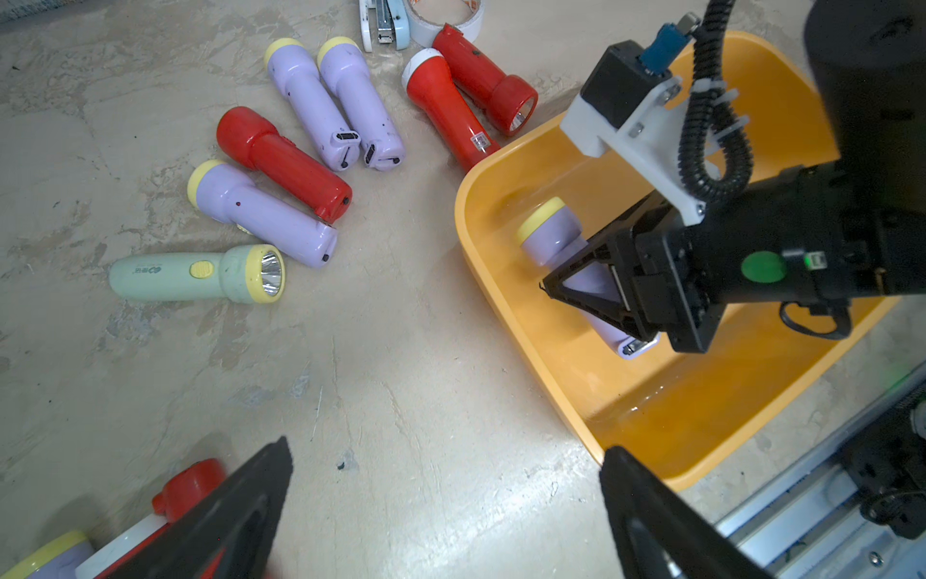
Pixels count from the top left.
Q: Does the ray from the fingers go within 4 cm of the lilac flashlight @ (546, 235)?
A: no
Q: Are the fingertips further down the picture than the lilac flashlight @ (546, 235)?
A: yes
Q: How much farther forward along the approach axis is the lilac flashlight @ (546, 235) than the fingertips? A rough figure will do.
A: 18 cm
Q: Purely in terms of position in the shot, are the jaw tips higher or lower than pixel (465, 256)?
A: lower
